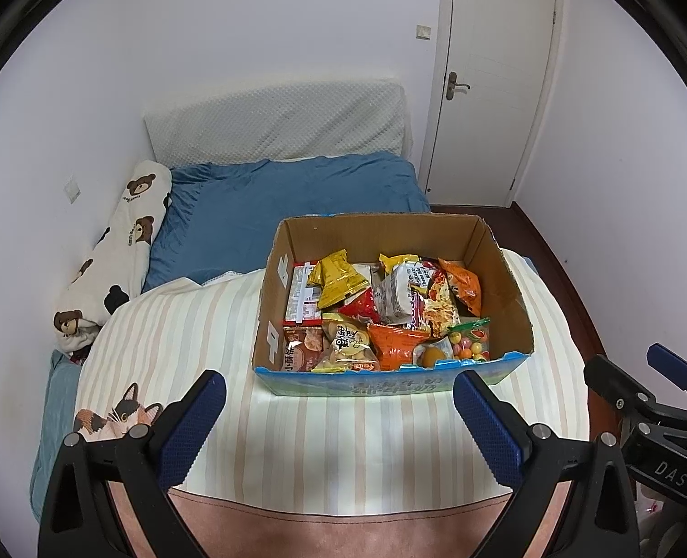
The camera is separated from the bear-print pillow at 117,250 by 88.8cm.
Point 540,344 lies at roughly 37.0cm from the camera.
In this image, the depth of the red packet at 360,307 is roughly 37.8cm.
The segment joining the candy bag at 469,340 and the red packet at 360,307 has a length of 16.3cm.
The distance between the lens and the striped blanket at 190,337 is 39.4cm.
